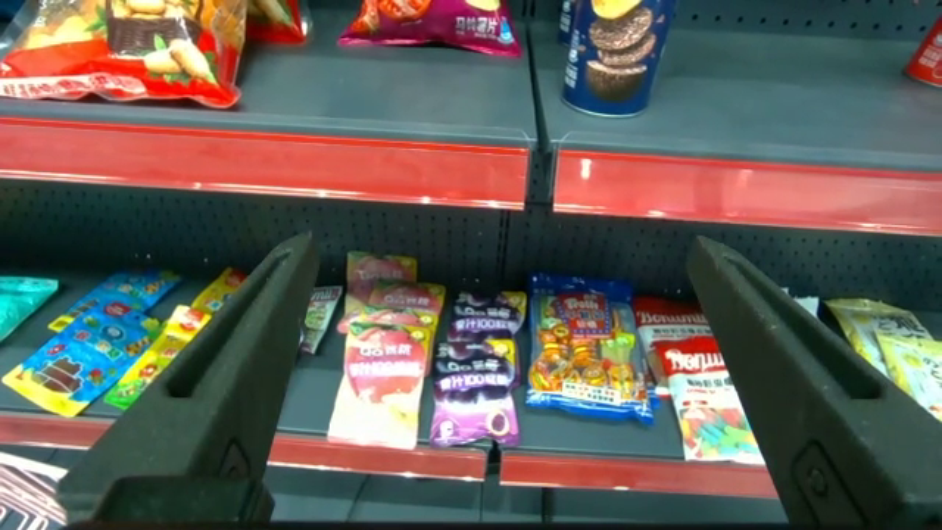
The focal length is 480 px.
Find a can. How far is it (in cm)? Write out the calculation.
Pixel: (620, 27)
Edge pixels: (570, 47), (659, 61)
Apparent size = √((659 − 570)² + (61 − 47)²) = 90 px
Actual size ≈ 6.1 cm
Depth = focal length × actual size / apparent size = 480 × 6.1 / 90 = 32.5 cm
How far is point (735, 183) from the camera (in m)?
0.30
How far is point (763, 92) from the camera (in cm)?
38.9
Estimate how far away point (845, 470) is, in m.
0.07
